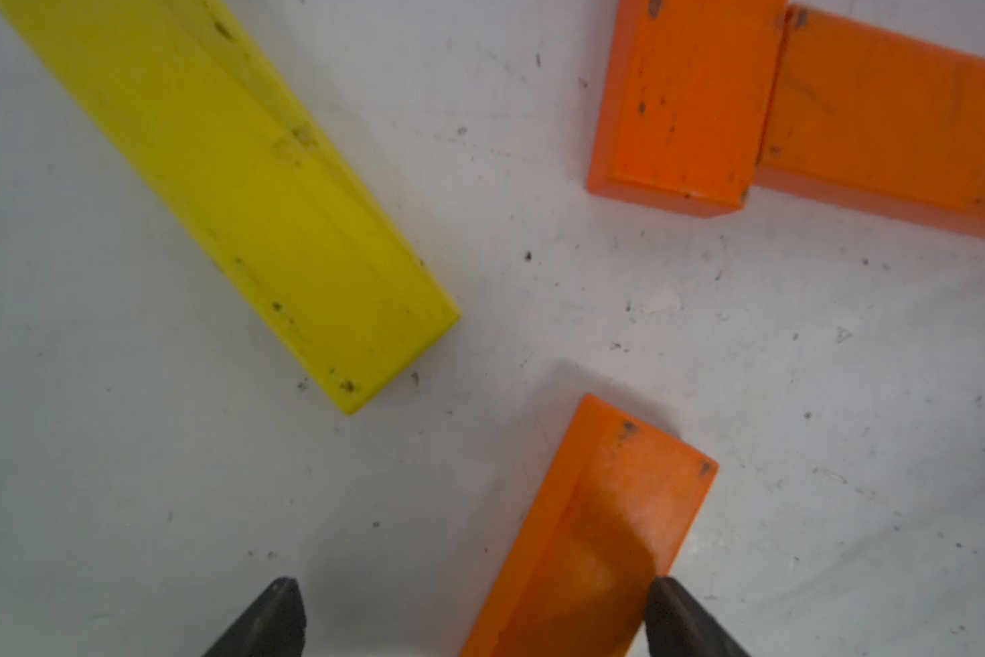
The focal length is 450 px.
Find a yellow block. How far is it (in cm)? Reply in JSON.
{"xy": [113, 7], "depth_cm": 7.0}
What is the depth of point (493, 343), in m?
0.097
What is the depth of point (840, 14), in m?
0.097
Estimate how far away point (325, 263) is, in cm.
7.9
